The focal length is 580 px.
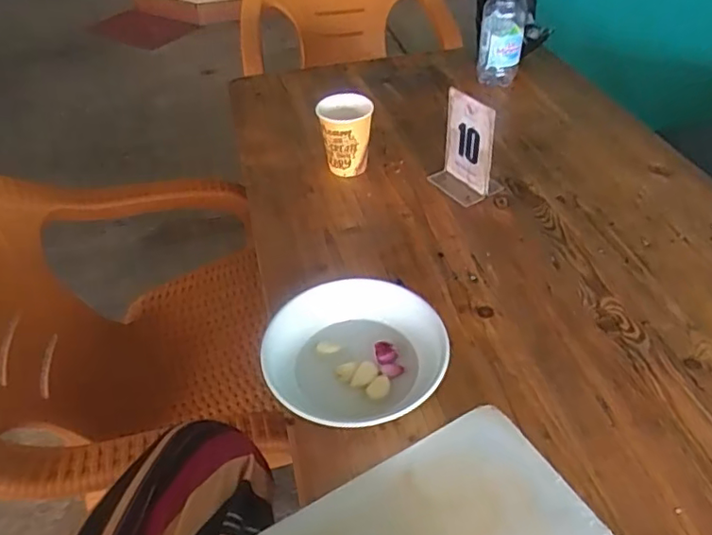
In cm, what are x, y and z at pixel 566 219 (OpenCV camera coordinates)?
(25.3, -5.8, 70.3)

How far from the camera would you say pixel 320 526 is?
438 millimetres

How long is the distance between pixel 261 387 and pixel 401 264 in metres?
0.418

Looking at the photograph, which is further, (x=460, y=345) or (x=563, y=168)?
(x=563, y=168)

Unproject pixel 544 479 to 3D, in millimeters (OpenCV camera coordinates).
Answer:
(145, 163, 448)

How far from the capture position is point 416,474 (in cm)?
45.8

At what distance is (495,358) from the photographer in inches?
22.04

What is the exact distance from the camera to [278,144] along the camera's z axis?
866 millimetres

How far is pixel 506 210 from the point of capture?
723 mm

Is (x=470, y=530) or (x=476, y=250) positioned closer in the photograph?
(x=470, y=530)

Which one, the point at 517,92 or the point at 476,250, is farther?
the point at 517,92

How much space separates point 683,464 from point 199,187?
0.829 meters

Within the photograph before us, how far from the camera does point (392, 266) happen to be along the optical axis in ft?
2.197

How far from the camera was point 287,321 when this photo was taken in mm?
537

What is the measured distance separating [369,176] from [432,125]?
0.465 feet

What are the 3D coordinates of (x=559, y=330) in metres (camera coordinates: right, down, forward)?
(0.201, 0.062, 0.577)

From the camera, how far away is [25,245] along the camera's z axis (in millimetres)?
933

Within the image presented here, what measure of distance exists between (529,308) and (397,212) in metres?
0.216

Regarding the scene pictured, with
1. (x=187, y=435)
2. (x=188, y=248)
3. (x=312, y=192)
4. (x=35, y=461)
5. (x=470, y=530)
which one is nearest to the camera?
(x=470, y=530)

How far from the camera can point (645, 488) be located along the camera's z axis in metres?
0.456

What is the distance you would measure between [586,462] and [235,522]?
28.6 cm

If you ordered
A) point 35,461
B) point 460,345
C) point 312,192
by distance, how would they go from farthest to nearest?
1. point 312,192
2. point 35,461
3. point 460,345

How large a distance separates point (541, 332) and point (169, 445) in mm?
364
